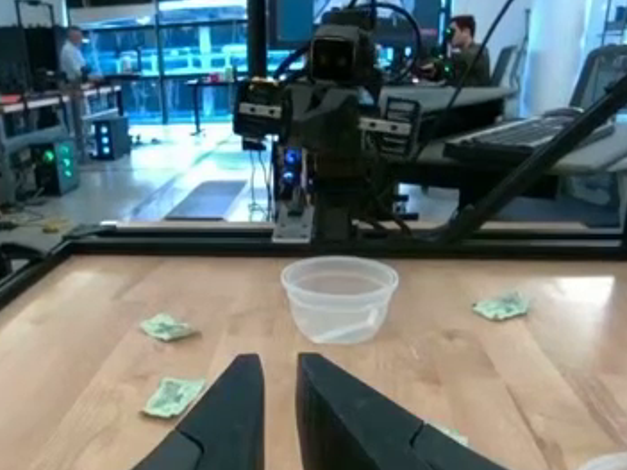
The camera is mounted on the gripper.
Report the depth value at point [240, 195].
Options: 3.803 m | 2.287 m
3.803 m
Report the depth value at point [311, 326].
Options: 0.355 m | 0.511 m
0.511 m
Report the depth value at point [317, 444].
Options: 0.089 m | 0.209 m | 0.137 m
0.089 m
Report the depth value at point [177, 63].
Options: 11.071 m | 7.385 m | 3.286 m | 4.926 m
4.926 m
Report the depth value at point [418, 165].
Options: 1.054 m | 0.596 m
1.054 m
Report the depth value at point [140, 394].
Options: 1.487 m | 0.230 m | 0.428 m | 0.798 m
0.428 m
